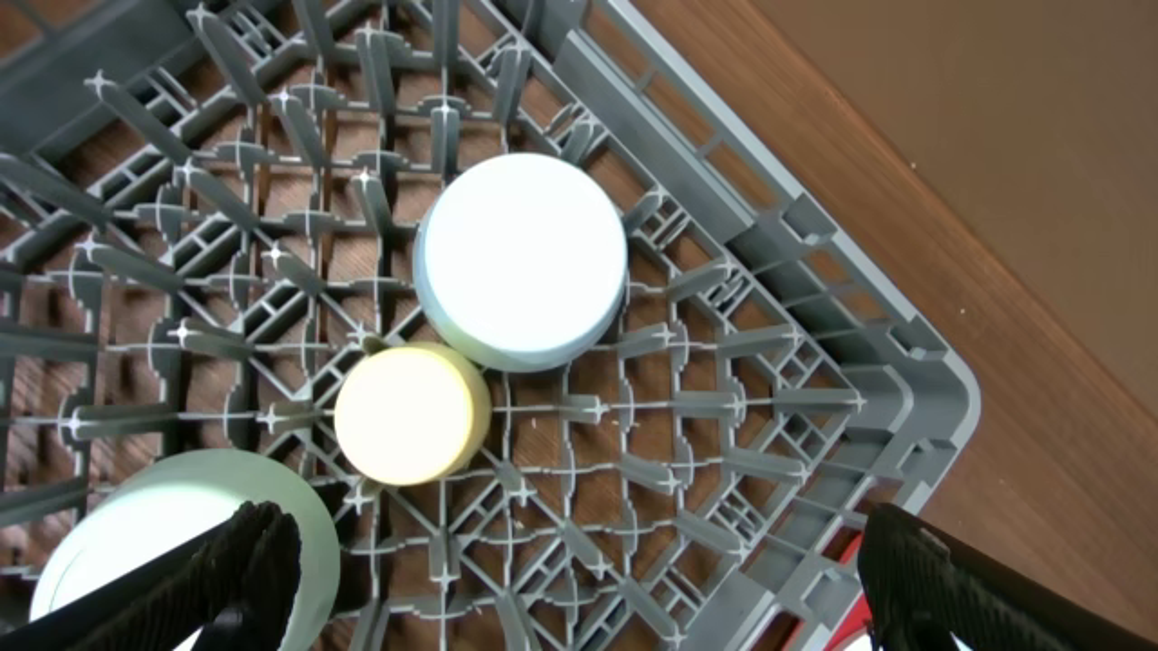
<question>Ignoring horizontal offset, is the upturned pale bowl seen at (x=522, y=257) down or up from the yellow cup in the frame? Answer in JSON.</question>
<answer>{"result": "up"}</answer>
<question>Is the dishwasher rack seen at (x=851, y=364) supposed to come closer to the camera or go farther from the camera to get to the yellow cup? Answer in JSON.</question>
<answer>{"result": "closer"}</answer>
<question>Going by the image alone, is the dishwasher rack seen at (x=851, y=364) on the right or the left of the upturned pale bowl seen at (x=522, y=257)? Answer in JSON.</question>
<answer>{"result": "right"}</answer>
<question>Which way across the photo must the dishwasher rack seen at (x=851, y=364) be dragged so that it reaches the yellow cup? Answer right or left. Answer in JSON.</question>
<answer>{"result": "left"}</answer>
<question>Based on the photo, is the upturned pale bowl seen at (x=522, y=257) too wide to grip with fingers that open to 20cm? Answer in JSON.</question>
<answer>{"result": false}</answer>
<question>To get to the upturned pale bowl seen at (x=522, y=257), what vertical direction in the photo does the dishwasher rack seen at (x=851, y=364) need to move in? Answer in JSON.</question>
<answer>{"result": "up"}</answer>
